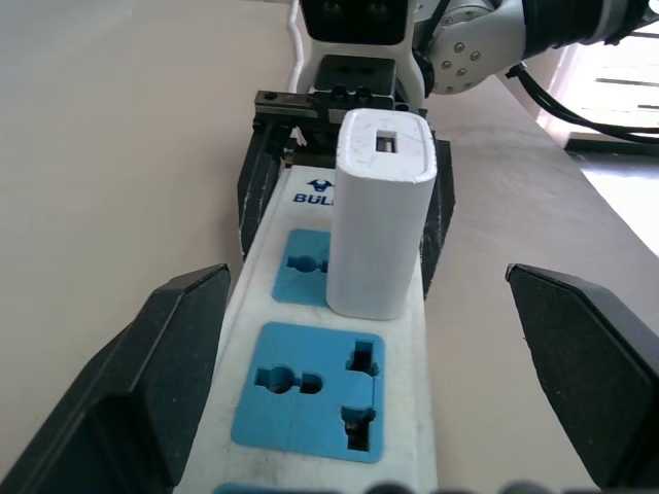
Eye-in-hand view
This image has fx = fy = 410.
Query: how long the white charger in real life
Answer in a sentence.
Result: It comes to about 0.063 metres.
Query: Quick check: width of the white charger? Answer in a sentence.
Result: I'd estimate 0.024 metres.
Query: Could you estimate how far the white charger is from the camera? Answer in a sentence.
Result: It's roughly 0.103 metres from the lens.
